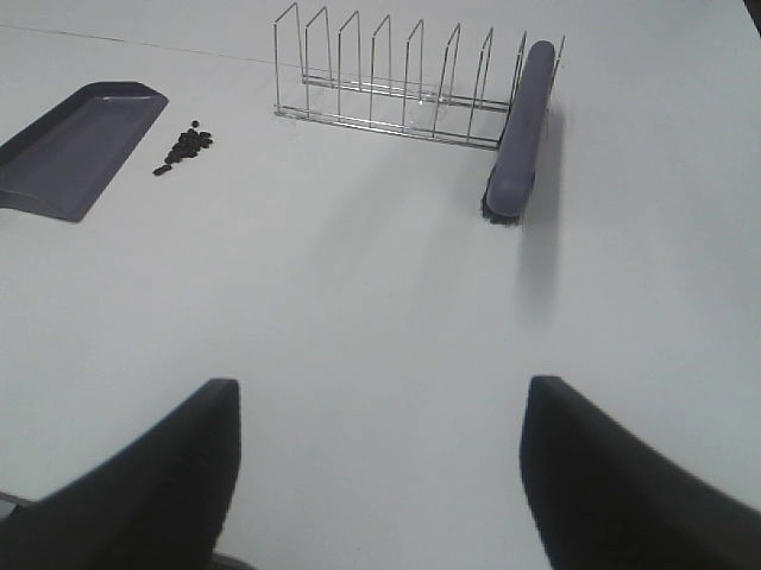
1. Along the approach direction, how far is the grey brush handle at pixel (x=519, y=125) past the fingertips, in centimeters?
40.5 cm forward.
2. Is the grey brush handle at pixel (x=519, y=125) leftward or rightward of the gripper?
My answer: right.
